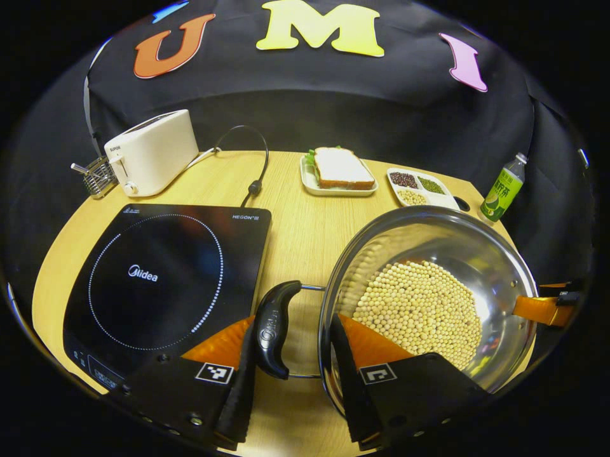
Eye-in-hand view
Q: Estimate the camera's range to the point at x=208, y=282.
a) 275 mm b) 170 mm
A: b)
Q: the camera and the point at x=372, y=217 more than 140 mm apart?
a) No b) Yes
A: b)
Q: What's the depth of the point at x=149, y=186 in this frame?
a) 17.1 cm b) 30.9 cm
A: b)
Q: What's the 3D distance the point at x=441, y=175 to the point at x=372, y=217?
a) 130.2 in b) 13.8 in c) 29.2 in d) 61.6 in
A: b)
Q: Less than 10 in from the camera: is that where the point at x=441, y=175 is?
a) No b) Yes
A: a)
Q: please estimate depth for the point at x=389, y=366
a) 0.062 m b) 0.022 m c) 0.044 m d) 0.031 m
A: a)
